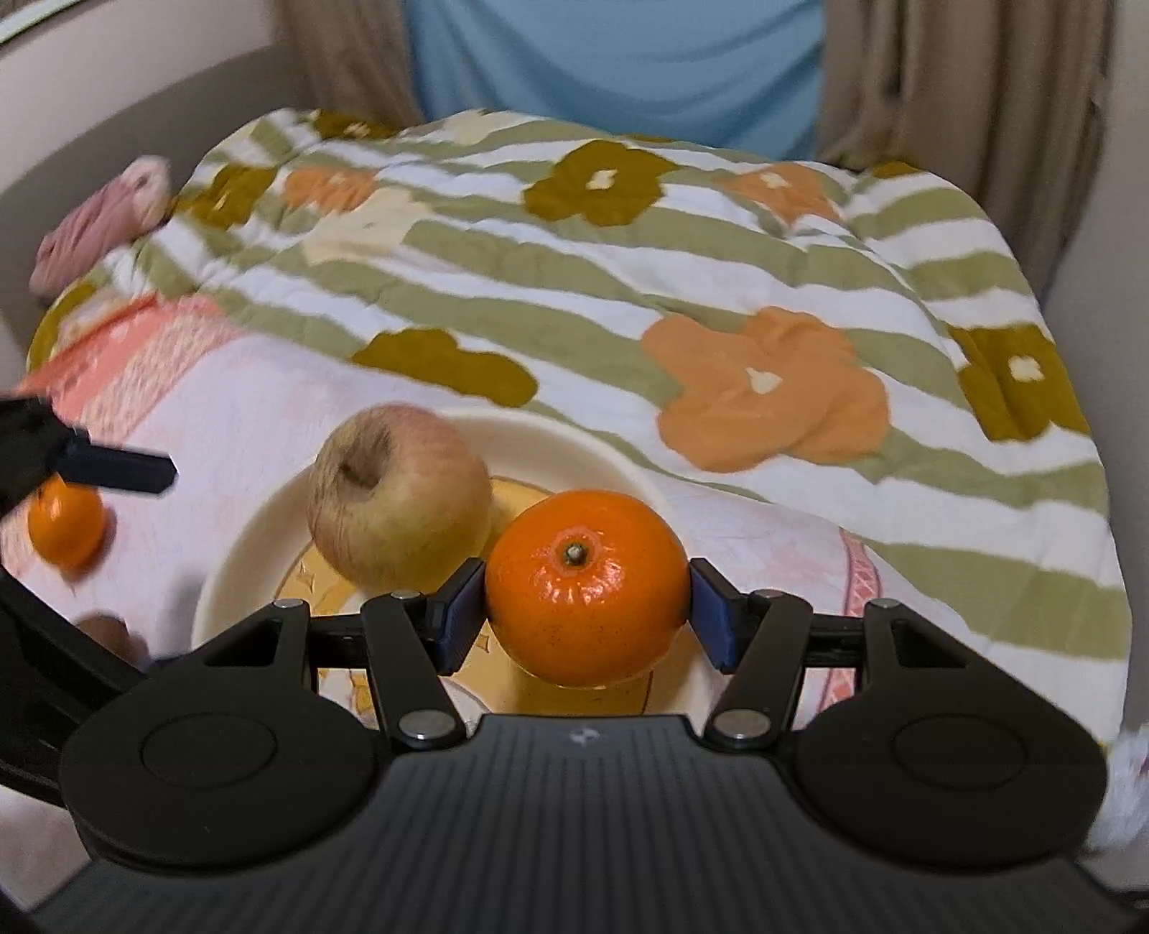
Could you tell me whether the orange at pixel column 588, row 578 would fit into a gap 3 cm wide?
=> no
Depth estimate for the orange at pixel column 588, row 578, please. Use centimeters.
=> Somewhere near 11.7 cm.
